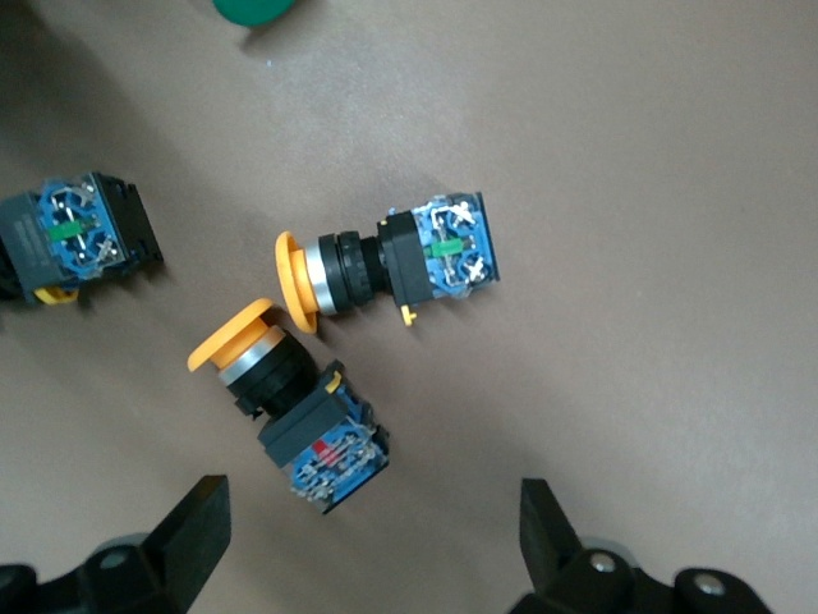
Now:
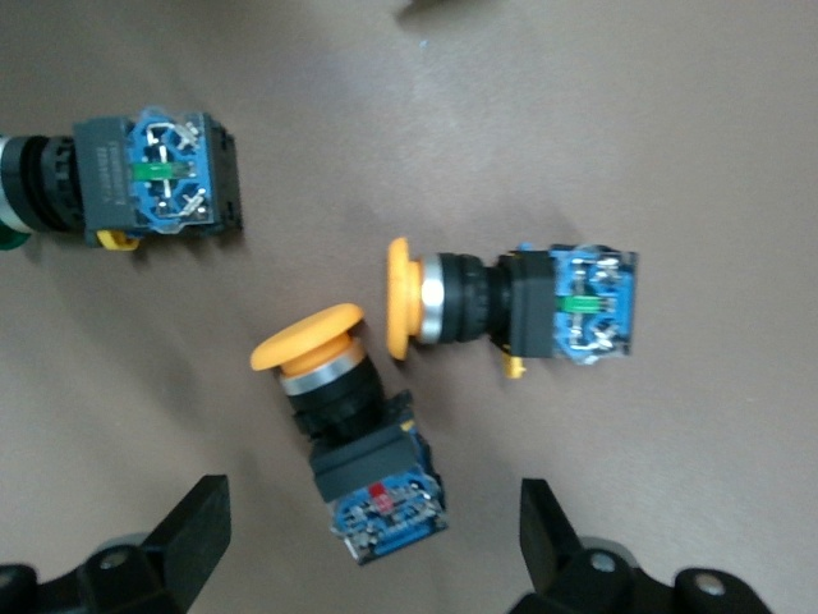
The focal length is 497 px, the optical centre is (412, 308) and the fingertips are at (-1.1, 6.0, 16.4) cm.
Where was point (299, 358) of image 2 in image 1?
[223, 352]
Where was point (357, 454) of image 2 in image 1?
[294, 421]
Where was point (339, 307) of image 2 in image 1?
[253, 303]
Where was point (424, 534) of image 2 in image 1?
[371, 474]
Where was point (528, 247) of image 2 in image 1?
[394, 211]
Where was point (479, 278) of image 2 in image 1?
[354, 248]
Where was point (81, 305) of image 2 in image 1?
[48, 358]
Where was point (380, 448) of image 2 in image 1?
[311, 411]
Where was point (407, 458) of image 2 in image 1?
[337, 414]
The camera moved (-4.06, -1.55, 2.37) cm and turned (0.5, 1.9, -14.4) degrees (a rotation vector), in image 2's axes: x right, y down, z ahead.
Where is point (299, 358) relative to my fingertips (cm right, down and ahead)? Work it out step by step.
Same point in image 1: (223, 352)
Lens distortion: small
Without the rotation = (223, 352) rotated by (-0.5, -1.9, 14.4) degrees = (198, 306)
Shift in x = 198 − 299 = -101 px
Pixels from centre = 198 − 412 = -214 px
Depth = (focal length × move right − pixels from centre × move ahead) ÷ shift = (497 × (-4.06) − (-214) × 2.37) ÷ (-101) = (-2017.82 − (-507.18)) ÷ (-101) = -1510.64 ÷ (-101) = 15.0 cm
Right of the camera = (x − centre x) × depth ÷ focal length = (299 − 412) × 15.0 ÷ 497 = -3.4 cm
Down from the camera = (y − centre y) × depth ÷ focal length = (358 − 308) × 15.0 ÷ 497 = 1.5 cm
From the fingertips = (right, down, depth) − fingertips = (-3.4, 1.5, 15.0) − (-1.1, 6.0, 16.4) = (-2.3, -4.5, -1.4) cm
Would the fingertips close on that exact spot? no
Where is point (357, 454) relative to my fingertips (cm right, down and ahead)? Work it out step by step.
Same point in image 1: (294, 421)
Lens distortion: small
Without the rotation = (294, 421) rotated by (-0.5, -1.9, 14.4) degrees = (251, 391)
Shift in x = 251 − 357 = -106 px
Pixels from centre = 251 − 412 = -161 px
Depth = (focal length × move right − pixels from centre × move ahead) ÷ shift = (497 × (-4.06) − (-161) × 2.37) ÷ (-106) = (-2017.82 − (-381.57)) ÷ (-106) = -1636.25 ÷ (-106) = 15.4 cm
Right of the camera = (x − centre x) × depth ÷ focal length = (357 − 412) × 15.4 ÷ 497 = -1.7 cm
Down from the camera = (y − centre y) × depth ÷ focal length = (454 − 308) × 15.4 ÷ 497 = 4.5 cm
From the fingertips = (right, down, depth) − fingertips = (-1.7, 4.5, 15.4) − (-1.1, 6.0, 16.4) = (-0.6, -1.5, -1.0) cm
Would the fingertips close on that exact spot? maybe
